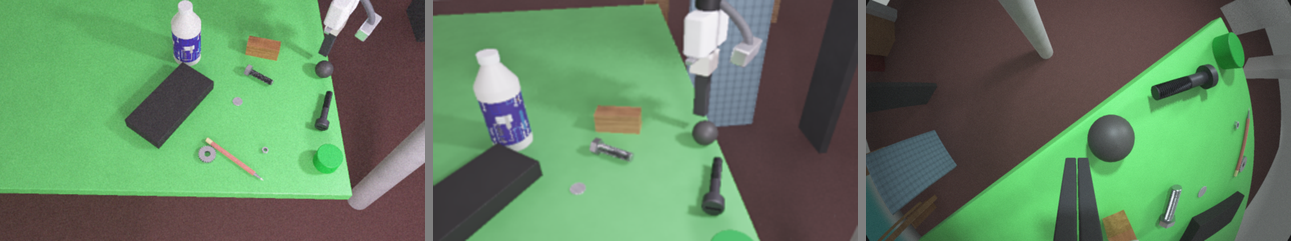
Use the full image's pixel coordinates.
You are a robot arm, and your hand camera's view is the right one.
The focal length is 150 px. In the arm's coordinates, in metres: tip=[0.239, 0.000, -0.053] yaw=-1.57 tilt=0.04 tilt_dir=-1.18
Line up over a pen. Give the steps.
Pen: pixel (1243, 144)
Where the gripper would land: (1075, 154)
Offset right in the image ≈ 0.342 m
Offset up in the image ≈ -0.018 m (measured parallel to the ground, though from here the point appears above the landing spot)
Image right, in the arm's axes = (cos(yaw), sin(yaw)) = (cos(-1.57), sin(-1.57)) = (0.001, -1.000)
Image up, in the arm's axes = (-sin(yaw), cos(yaw)) = (1.000, 0.001)
Move = offset right × image right + offset up × image up = 0.342 × (0.001, -1.000) + (-0.018) × (1.000, 0.001) = (-0.018, -0.342) m
Target = tip + move = (0.239, 0.000) + (-0.018, -0.342) = (0.221, -0.342) m
Distance to move = √((-0.018)² + (-0.342)²) = 0.342 m
Lined up to begin with (within 0.02 m)? 0.342 ≥ 0.02, so no
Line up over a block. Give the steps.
Block: pixel (1118, 227)
Where the gripper would land: (1075, 154)
Offset right in the image ≈ 0.050 m
Offset up in the image ≈ -0.092 m
Image right, in the arm's axes = (cos(yaw), sin(yaw)) = (cos(-1.57), sin(-1.57)) = (0.001, -1.000)
Image up, in the arm's axes = (-sin(yaw), cos(yaw)) = (1.000, 0.001)
Move = offset right × image right + offset up × image up = 0.050 × (0.001, -1.000) + (-0.092) × (1.000, 0.001) = (-0.092, -0.050) m
Target = tip + move = (0.239, 0.000) + (-0.092, -0.050) = (0.147, -0.050) m
Distance to move = √((-0.092)² + (-0.050)²) = 0.105 m
Lined up to begin with (within 0.02 m)? 0.105 ≥ 0.02, so no
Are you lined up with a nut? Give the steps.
Nut: pixel (1236, 124)
Where the gripper would land: (1075, 154)
Offset right in the image ≈ 0.282 m
Offset up in the image ≈ 0.026 m
Image right, in the arm's axes = (cos(yaw), sin(yaw)) = (cos(-1.57), sin(-1.57)) = (0.001, -1.000)
Image up, in the arm's axes = (-sin(yaw), cos(yaw)) = (1.000, 0.001)
Move = offset right × image right + offset up × image up = 0.282 × (0.001, -1.000) + 0.026 × (1.000, 0.001) = (0.026, -0.282) m
Target = tip + move = (0.239, 0.000) + (0.026, -0.282) = (0.265, -0.282) m
Distance to move = √(0.026² + (-0.282)²) = 0.283 m
Lined up (within 0.02 m)? 0.283 ≥ 0.02, so no
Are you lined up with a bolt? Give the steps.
Bolt: pixel (1186, 83)
Where the gripper would land: (1075, 154)
Offset right in the image ≈ 0.117 m
Offset up in the image ≈ 0.078 m
Image right, in the arm's axes = (cos(yaw), sin(yaw)) = (cos(-1.57), sin(-1.57)) = (0.001, -1.000)
Image up, in the arm's axes = (-sin(yaw), cos(yaw)) = (1.000, 0.001)
Move = offset right × image right + offset up × image up = 0.117 × (0.001, -1.000) + 0.078 × (1.000, 0.001) = (0.078, -0.117) m
Target = tip + move = (0.239, 0.000) + (0.078, -0.117) = (0.317, -0.117) m
Distance to move = √(0.078² + (-0.117)²) = 0.141 m
Lined up (within 0.02 m)? 0.141 ≥ 0.02, so no
